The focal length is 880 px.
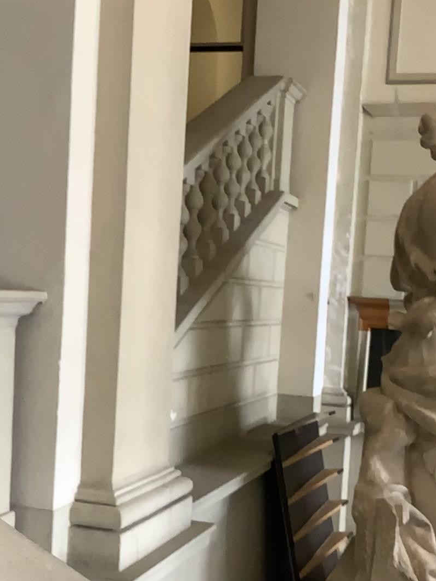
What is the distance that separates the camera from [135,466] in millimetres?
3638

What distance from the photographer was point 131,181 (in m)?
3.58

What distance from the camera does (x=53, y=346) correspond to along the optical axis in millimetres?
3320

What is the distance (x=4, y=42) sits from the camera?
3310 mm

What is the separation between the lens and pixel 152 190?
12.0ft

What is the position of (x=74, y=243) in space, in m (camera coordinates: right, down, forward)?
(-0.54, -0.17, 3.35)

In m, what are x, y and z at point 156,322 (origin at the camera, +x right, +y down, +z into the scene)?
(-0.26, 0.13, 3.75)

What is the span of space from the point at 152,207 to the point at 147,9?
2.47 feet

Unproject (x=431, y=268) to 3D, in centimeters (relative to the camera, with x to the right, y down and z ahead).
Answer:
(120, -12, 492)

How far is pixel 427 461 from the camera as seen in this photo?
480 cm

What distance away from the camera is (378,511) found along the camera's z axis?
481cm

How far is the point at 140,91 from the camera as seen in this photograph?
355 centimetres

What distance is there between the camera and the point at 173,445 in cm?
402
